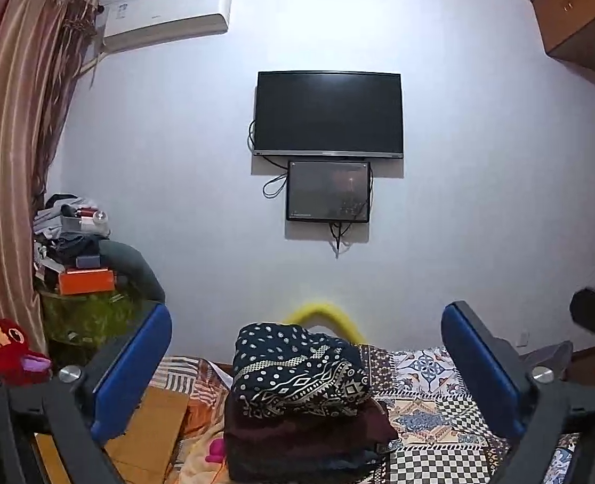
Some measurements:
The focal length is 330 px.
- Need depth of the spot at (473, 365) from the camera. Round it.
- 0.10 m.
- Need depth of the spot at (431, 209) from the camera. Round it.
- 1.55 m.
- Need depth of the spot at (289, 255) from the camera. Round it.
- 1.64 m.
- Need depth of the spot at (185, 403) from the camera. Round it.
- 0.84 m.
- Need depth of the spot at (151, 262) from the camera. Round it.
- 1.70 m.
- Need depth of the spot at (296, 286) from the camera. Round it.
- 1.66 m.
